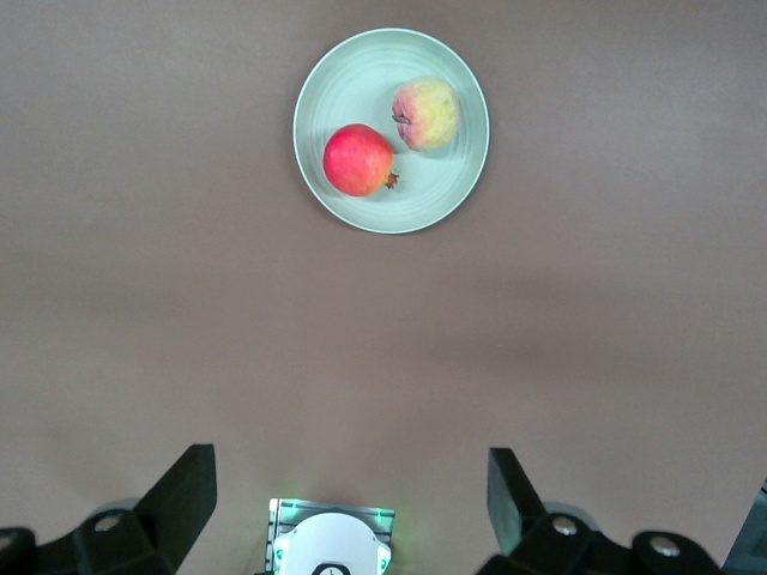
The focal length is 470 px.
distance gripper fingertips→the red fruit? 38.4 cm.
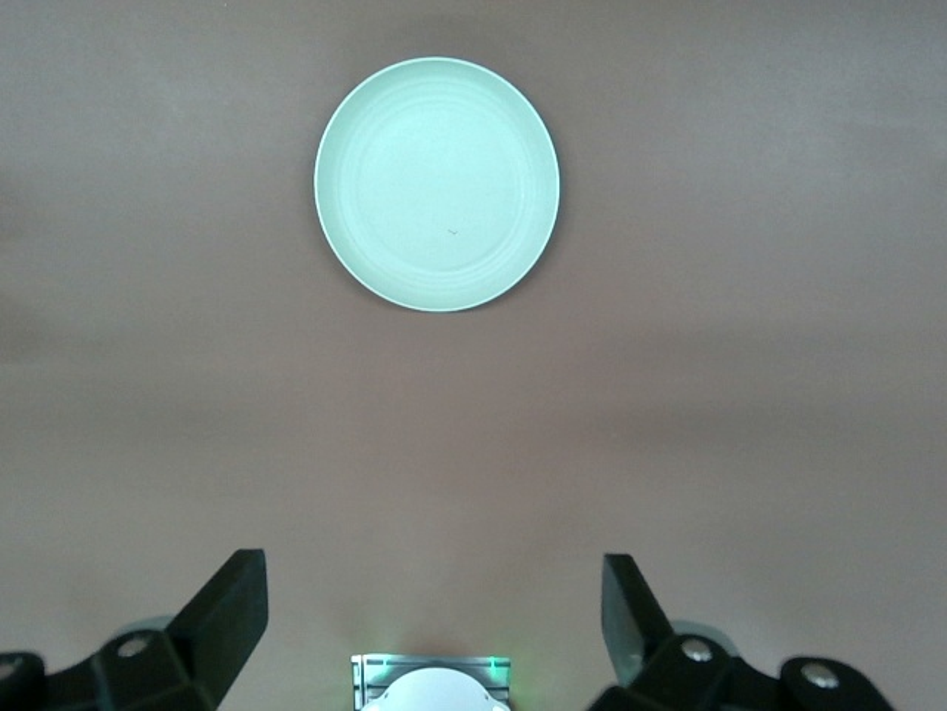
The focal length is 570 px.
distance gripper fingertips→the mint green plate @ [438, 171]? 44.9 cm.
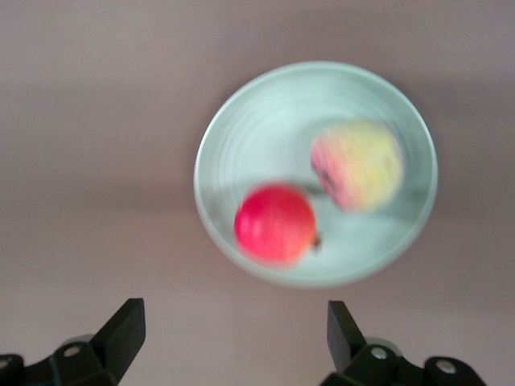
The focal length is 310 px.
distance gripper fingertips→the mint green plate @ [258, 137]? 18.4 cm.
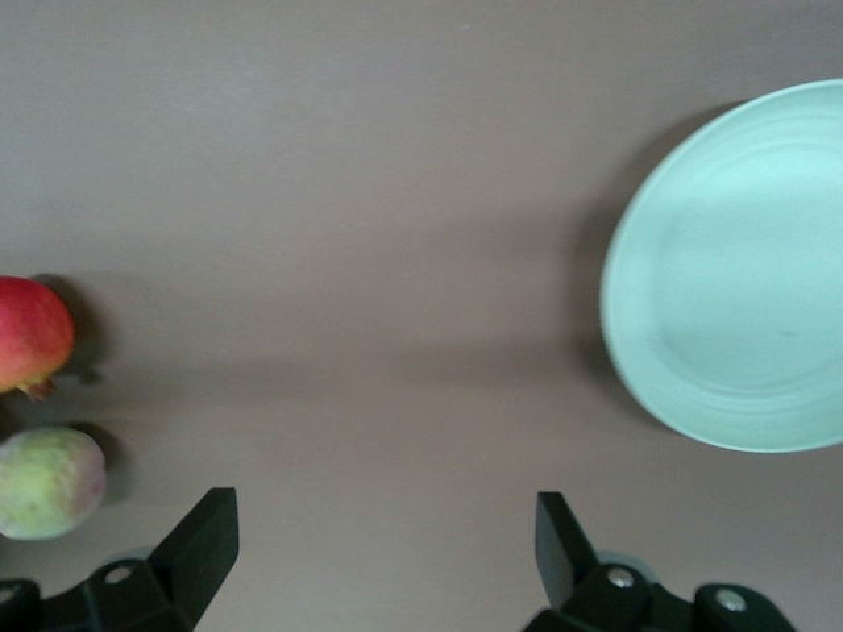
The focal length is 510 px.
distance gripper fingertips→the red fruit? 29.9 cm.
